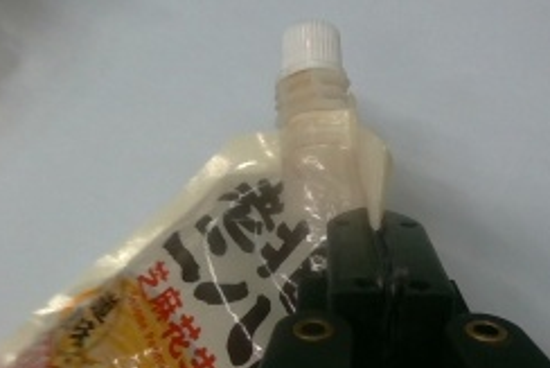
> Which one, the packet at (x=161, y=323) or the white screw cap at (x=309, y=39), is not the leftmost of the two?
the white screw cap
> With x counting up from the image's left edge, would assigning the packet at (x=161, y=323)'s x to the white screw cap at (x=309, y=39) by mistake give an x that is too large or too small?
too small
